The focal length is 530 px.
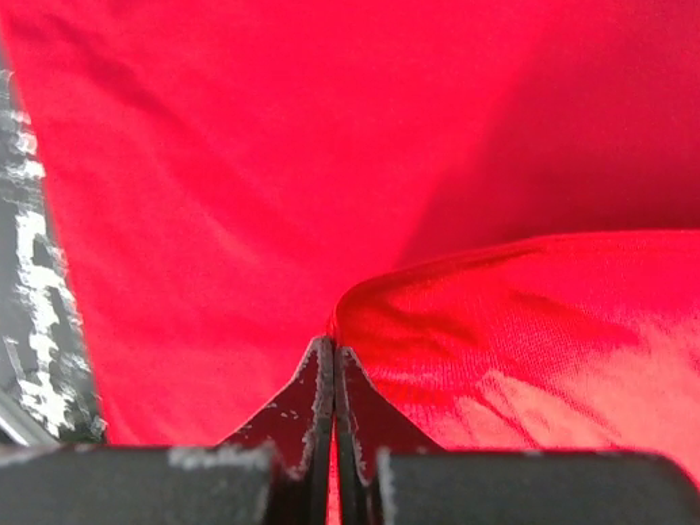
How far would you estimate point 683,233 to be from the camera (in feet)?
0.541

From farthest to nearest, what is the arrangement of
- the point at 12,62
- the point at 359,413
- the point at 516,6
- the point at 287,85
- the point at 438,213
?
the point at 12,62 → the point at 287,85 → the point at 438,213 → the point at 516,6 → the point at 359,413

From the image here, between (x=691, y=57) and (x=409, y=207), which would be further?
(x=409, y=207)

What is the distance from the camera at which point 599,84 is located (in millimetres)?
170

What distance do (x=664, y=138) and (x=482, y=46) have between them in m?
0.066

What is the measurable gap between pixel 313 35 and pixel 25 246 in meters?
0.293

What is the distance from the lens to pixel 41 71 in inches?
12.69

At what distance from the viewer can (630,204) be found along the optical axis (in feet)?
0.566

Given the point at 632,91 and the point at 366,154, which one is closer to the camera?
the point at 632,91

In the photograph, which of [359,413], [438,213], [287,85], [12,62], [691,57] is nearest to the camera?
[359,413]

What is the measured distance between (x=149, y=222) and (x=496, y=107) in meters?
0.204

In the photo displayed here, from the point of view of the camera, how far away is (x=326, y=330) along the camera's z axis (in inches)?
9.78

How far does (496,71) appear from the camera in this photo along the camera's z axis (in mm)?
185

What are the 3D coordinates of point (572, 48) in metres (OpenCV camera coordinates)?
(0.070, -0.068, 0.172)

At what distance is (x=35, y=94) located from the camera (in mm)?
332

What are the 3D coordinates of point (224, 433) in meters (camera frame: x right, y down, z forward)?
(-0.076, 0.103, 0.312)

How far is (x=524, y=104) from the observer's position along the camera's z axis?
182 mm

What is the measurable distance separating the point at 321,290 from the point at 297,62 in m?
0.099

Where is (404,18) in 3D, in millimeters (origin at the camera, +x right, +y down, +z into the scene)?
(20, -89, 198)

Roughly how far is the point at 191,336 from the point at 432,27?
20.9 cm

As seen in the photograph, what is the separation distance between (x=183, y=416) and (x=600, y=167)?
0.275 metres

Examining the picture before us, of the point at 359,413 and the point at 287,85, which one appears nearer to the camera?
the point at 359,413

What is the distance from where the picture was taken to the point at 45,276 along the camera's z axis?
382 millimetres
